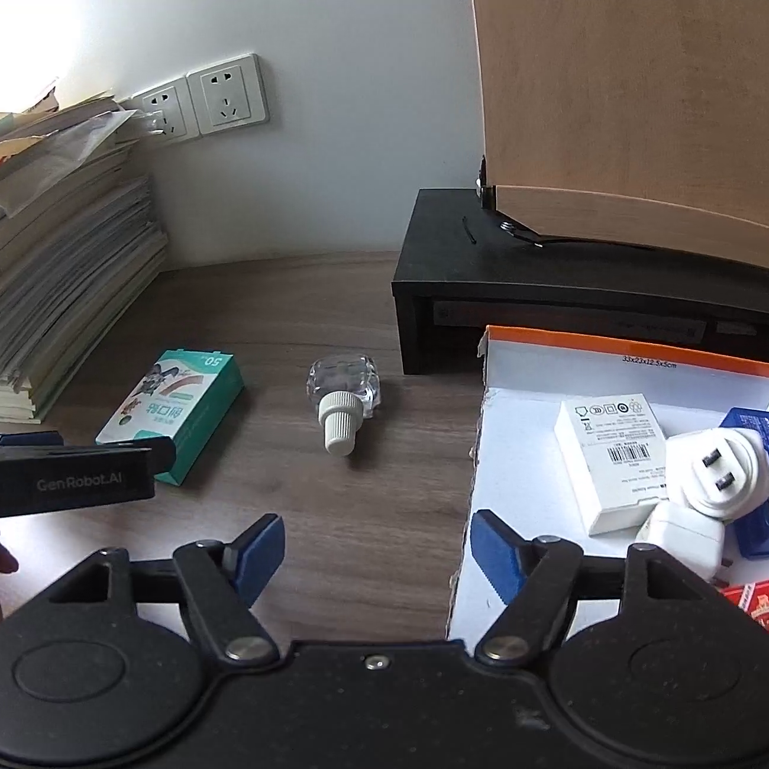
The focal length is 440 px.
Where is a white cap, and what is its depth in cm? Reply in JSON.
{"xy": [339, 409], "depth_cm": 26.7}
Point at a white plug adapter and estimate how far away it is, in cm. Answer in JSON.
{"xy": [714, 471], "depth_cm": 14.8}
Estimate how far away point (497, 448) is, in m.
0.260
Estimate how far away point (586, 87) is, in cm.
22.0
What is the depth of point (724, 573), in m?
0.165
